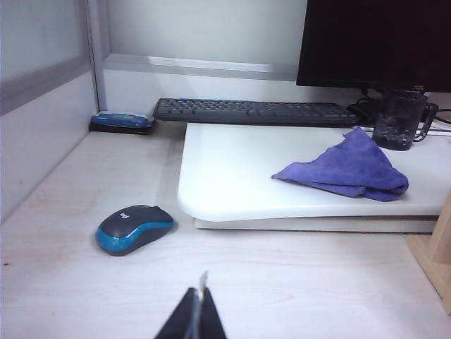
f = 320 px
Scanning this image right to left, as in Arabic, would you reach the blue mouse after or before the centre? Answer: After
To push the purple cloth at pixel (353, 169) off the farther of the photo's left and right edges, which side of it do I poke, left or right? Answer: Right
